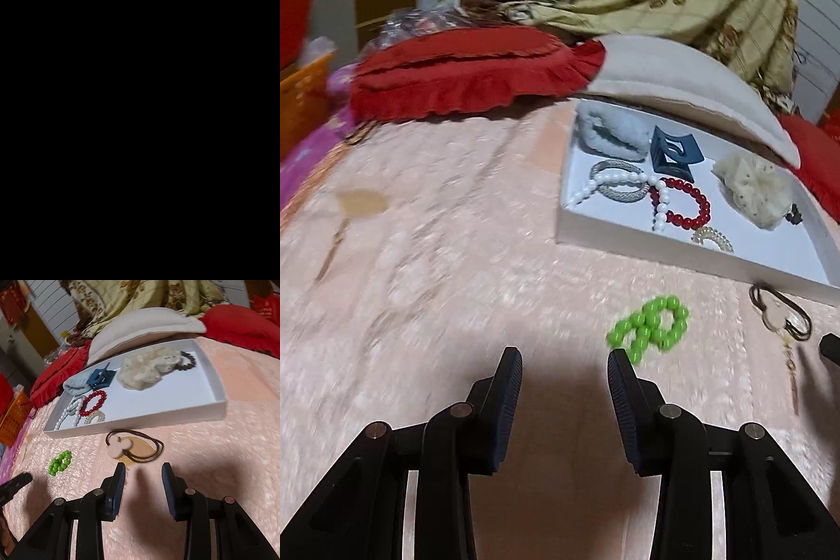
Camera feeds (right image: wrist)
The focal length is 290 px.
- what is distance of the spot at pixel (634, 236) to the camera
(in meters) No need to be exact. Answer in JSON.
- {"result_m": 0.19}
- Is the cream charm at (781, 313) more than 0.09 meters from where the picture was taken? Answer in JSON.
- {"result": true}
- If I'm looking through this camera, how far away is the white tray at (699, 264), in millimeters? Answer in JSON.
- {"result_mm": 200}
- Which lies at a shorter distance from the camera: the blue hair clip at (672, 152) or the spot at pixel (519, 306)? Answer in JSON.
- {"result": "spot at pixel (519, 306)"}
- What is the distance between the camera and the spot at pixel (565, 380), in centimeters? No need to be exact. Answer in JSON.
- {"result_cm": 15}
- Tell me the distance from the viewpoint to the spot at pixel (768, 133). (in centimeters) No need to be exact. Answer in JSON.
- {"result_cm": 33}
